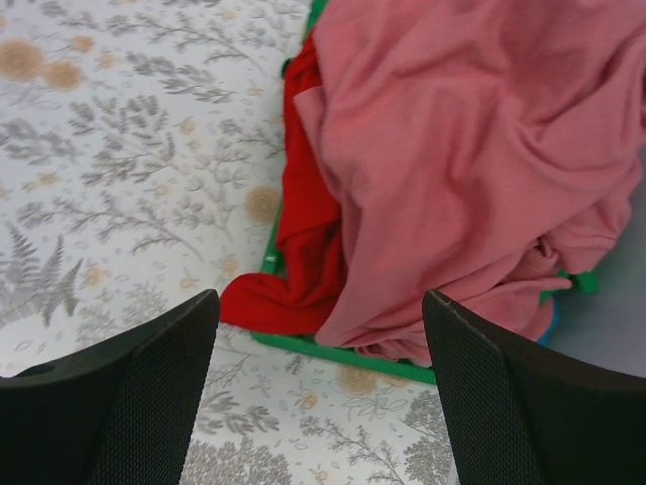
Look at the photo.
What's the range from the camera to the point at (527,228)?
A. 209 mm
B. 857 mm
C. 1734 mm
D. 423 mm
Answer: A
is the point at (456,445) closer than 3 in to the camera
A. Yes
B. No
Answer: B
